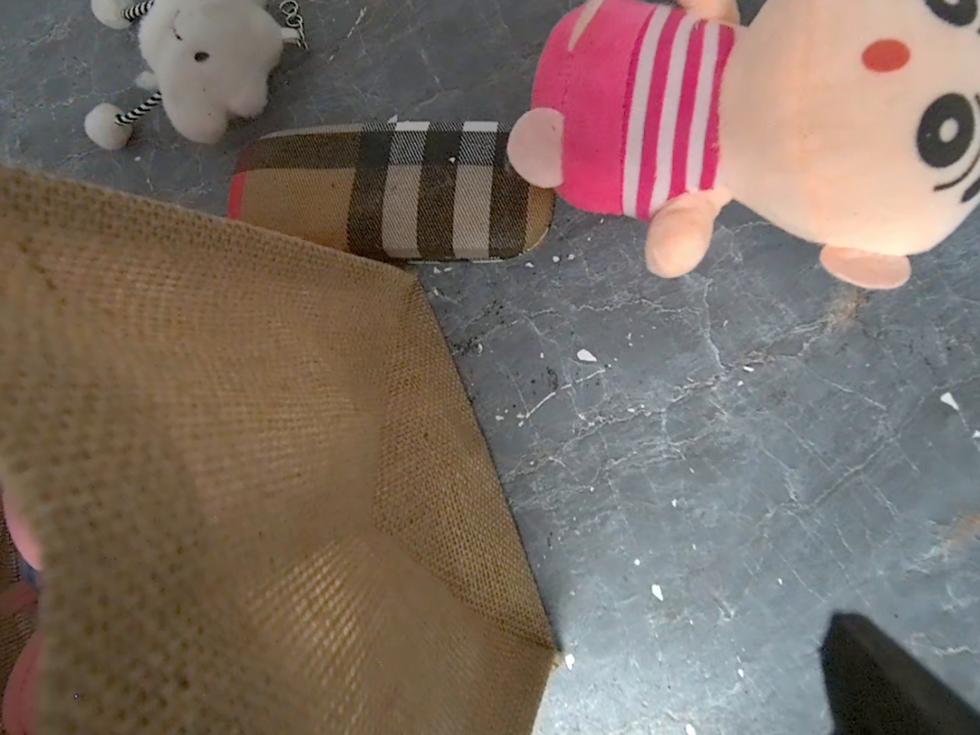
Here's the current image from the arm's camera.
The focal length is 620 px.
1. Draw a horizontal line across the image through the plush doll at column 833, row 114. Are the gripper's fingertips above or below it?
below
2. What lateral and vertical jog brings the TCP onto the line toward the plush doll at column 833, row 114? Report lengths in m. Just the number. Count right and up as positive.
[0.101, 0.043]
